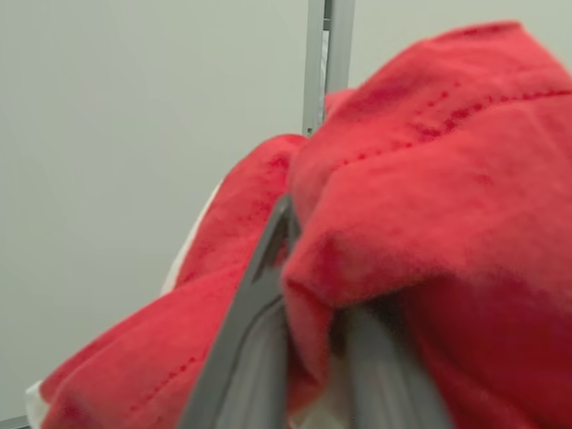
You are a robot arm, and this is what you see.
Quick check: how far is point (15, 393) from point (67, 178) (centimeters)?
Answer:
33.2 centimeters
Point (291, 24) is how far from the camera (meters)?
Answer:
0.752 meters
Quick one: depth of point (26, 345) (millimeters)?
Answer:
730 millimeters
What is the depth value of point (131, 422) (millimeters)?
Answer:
87 millimeters
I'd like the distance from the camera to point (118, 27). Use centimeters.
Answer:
64.6 centimeters
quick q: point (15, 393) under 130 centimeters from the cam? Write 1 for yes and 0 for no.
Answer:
1
